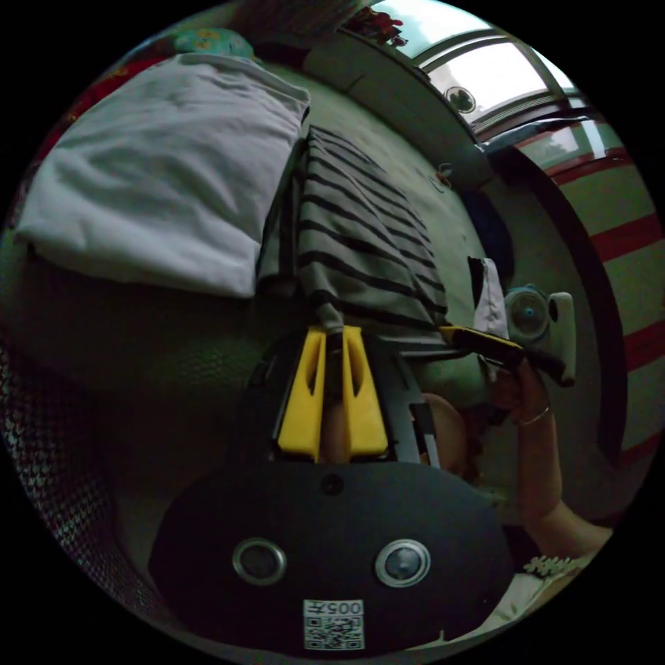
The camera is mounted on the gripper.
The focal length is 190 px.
1. Guess how far point (192, 215) is from the lens. Roughly is fine. Say it as you would aloud.
one hundred eleven millimetres
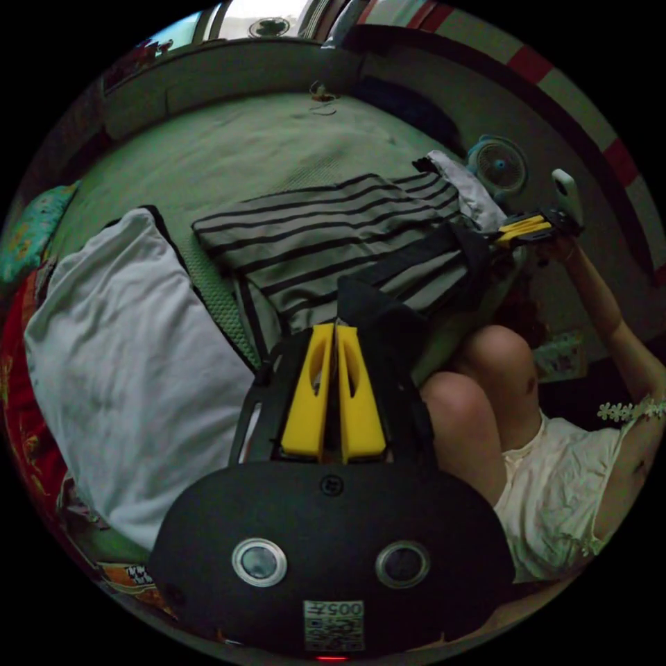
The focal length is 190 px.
2. Guess how far point (198, 226) is from the lens. Roughly is fine. Say it as you would aloud.
two hundred ten millimetres
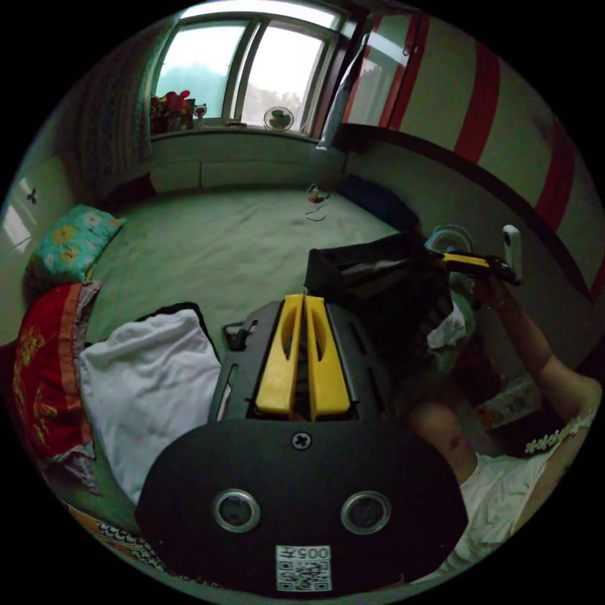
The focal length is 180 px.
3. Guess how far point (267, 184) is from the lens. Roughly is fine. Say it as you would aloud.
one thousand two hundred ninety-eight millimetres
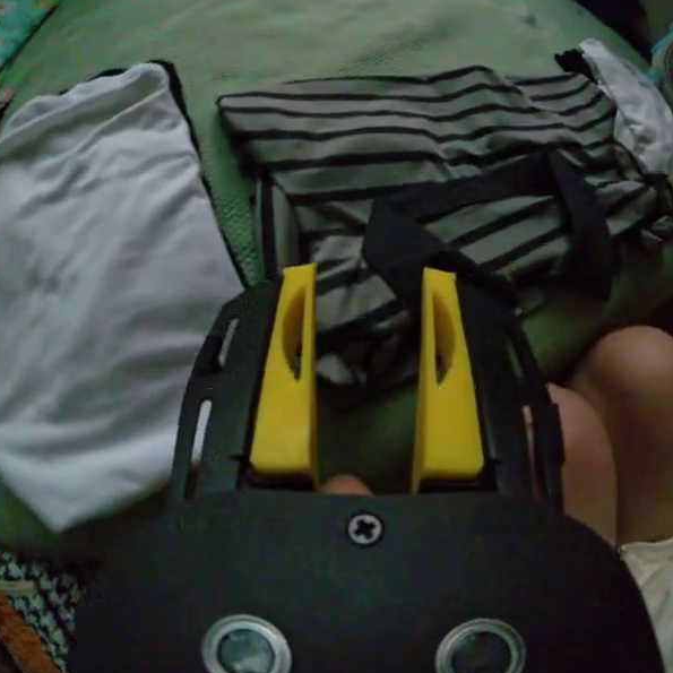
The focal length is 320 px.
4. Guess how far point (353, 454) is from the lens. Roughly is fine. Say it as you would aloud.
two hundred ninety-four millimetres
